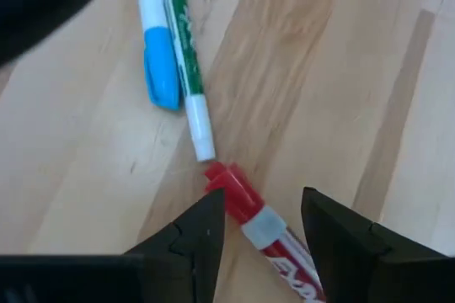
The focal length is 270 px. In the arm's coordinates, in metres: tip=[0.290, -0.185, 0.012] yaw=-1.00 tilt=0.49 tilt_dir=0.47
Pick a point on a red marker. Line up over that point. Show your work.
Red marker: pixel (265, 230)
Where the gripper would land: (260, 200)
Offset right in the picture ≈ 0.002 m
Offset up in the picture ≈ -0.013 m
Picture right, in the arm's axes = (cos(yaw), sin(yaw)) = (cos(-1.00), sin(-1.00)) = (0.540, -0.841)
Picture up, in the arm's axes = (-sin(yaw), cos(yaw)) = (0.841, 0.540)
Move = offset right × picture right + offset up × picture up = 0.002 × (0.540, -0.841) + (-0.013) × (0.841, 0.540) = (-0.010, -0.009) m
Target = tip + move = (0.290, -0.185) + (-0.010, -0.009) = (0.280, -0.194) m
Length of the move = √((-0.010)² + (-0.009)²) = 0.013 m
Lined up to begin with (within 0.02 m)? 0.013 < 0.02, so yes
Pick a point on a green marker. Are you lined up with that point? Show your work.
Green marker: pixel (192, 97)
Where the gripper would land: (260, 200)
Offset right in the picture ≈ -0.031 m
Offset up in the picture ≈ 0.047 m
Picture right, in the arm's axes = (cos(yaw), sin(yaw)) = (cos(-1.00), sin(-1.00)) = (0.540, -0.841)
Picture up, in the arm's axes = (-sin(yaw), cos(yaw)) = (0.841, 0.540)
Move = offset right × picture right + offset up × picture up = -0.031 × (0.540, -0.841) + 0.047 × (0.841, 0.540) = (0.023, 0.051) m
Target = tip + move = (0.290, -0.185) + (0.023, 0.051) = (0.313, -0.134) m
Length of the move = √(0.023² + 0.051²) = 0.056 m
Lined up (within 0.02 m)? 0.056 ≥ 0.02, so no
